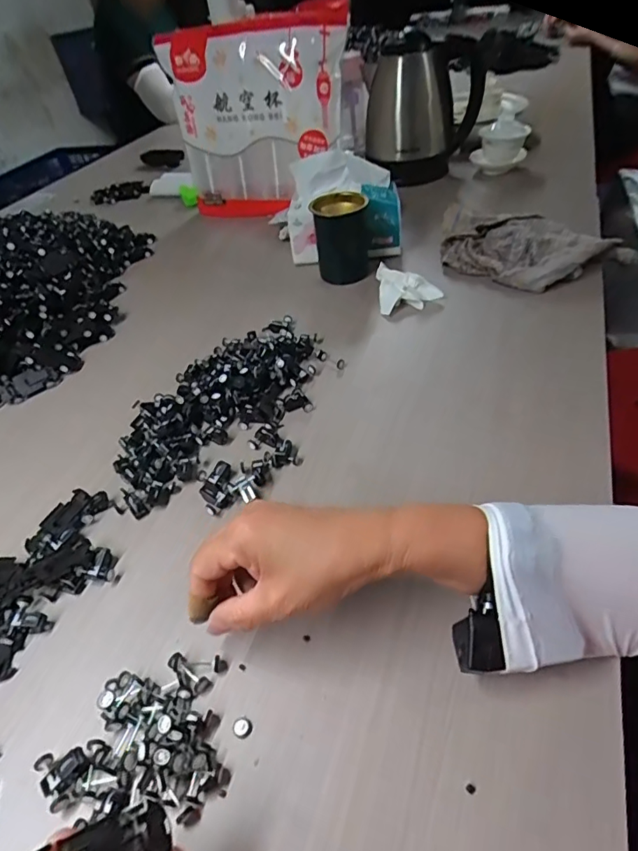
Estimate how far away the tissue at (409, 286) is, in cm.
65.3
